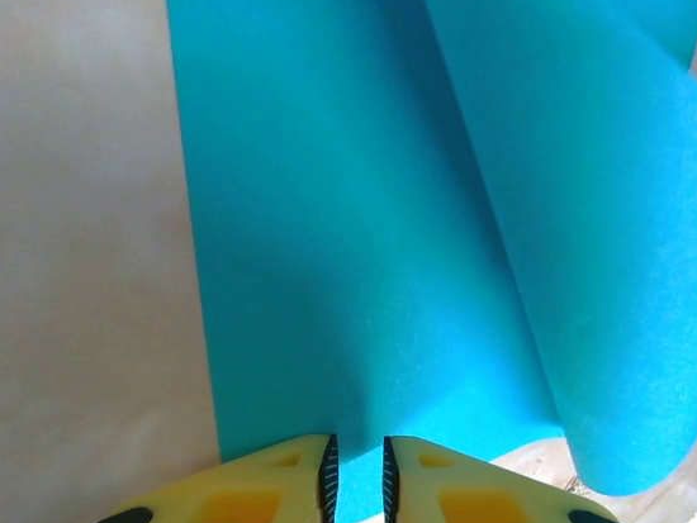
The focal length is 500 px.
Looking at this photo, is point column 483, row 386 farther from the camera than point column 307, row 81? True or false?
true

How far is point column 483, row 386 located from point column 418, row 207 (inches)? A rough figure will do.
2 inches

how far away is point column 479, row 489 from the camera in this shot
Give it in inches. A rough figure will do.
3 inches

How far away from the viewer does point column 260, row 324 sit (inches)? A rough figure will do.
3 inches

